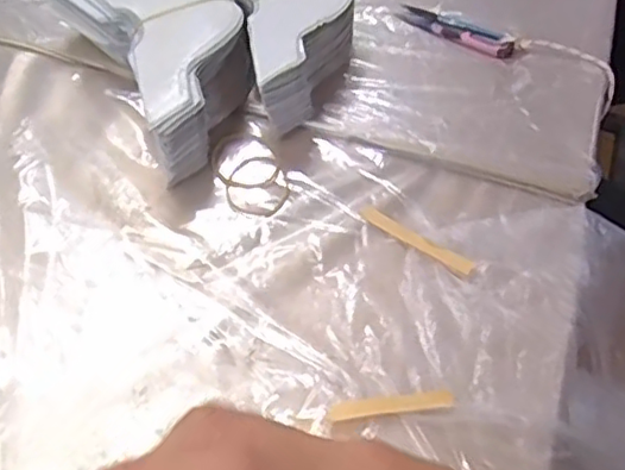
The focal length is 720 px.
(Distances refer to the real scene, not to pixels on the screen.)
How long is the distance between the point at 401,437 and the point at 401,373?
0.038 m

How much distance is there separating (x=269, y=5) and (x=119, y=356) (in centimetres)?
26.8

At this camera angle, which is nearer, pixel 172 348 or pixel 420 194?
pixel 172 348

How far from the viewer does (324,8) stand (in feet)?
1.673

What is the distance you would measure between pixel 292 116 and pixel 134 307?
0.171 meters

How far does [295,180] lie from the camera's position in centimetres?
50.1

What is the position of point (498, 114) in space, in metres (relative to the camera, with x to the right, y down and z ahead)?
(0.138, -0.089, 0.530)

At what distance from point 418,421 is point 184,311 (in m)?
0.155

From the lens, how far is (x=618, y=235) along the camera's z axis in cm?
50.5

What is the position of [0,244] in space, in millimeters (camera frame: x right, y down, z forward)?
(-201, 6, 463)

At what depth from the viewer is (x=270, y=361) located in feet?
1.406

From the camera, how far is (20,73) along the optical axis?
542 mm

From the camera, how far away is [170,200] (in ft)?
1.620

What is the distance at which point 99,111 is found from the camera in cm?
52.2

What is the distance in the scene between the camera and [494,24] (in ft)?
1.952

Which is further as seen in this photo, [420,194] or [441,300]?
[420,194]

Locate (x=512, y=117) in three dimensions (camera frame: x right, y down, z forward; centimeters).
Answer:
(14.9, -8.7, 53.0)

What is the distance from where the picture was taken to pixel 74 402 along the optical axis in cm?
41.4

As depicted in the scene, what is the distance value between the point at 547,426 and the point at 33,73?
0.440m

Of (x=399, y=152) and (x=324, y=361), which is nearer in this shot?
(x=324, y=361)

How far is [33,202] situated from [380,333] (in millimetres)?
245
